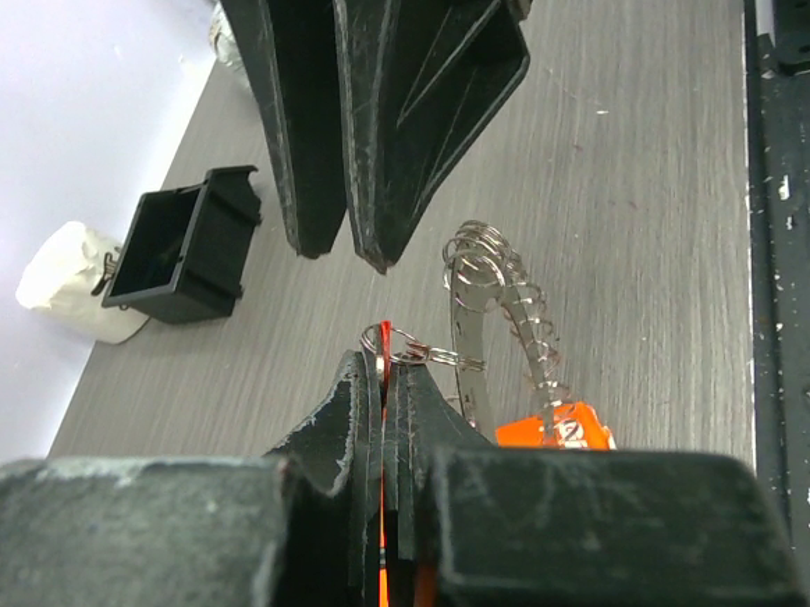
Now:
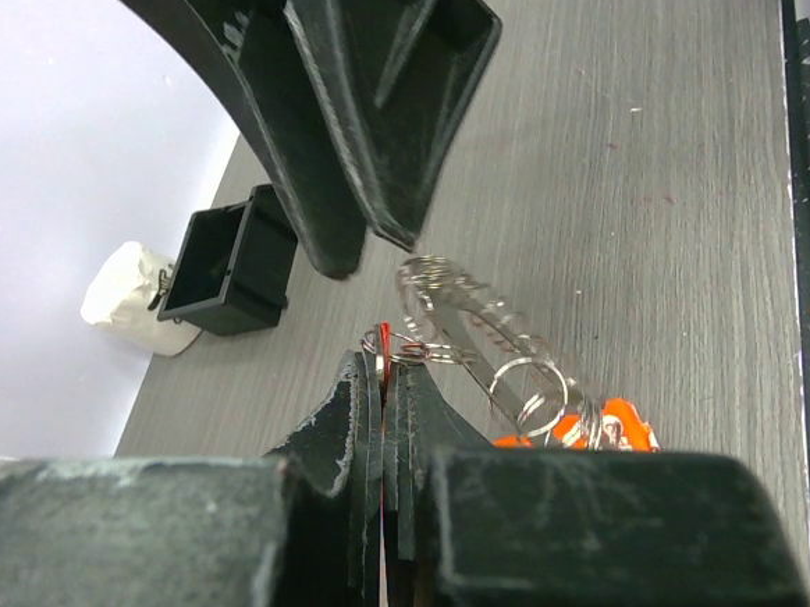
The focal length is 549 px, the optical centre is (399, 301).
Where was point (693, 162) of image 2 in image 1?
[657, 168]
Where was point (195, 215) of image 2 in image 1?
[145, 196]
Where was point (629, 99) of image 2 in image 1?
[596, 101]
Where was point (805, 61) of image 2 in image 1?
[764, 76]
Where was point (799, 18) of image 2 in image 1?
[760, 33]
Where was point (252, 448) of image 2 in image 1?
[202, 443]
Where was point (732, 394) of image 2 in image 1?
[688, 400]
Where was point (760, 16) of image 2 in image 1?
[724, 27]
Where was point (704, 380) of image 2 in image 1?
[662, 385]
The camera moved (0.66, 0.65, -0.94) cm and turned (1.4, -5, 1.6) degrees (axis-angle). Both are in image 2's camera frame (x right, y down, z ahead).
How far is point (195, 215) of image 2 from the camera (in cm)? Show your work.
In image 1: (145, 196)
Lens distortion: small
Corrected for the turn = (145, 196) rotated by (-1.4, 5, -1.6) degrees = (199, 219)
Disparity in x = 199 − 195 = 4 px, too small to triangulate
Estimated depth ≈ 64.3 cm
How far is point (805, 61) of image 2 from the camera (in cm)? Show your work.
In image 1: (764, 76)
Lens distortion: small
Corrected for the turn = (764, 76) rotated by (-1.4, 5, -1.6) degrees = (826, 66)
Disparity in x = 826 − 805 = 21 px
Pixels from centre = 826 − 399 = 427 px
Depth = (focal length × move right − pixels from centre × move ahead) / disparity = (549 × 0.66 − 427 × (-0.94)) / 21 = (362.34 − (-401.38)) / 21 = 763.72 / 21 = 36.4 cm
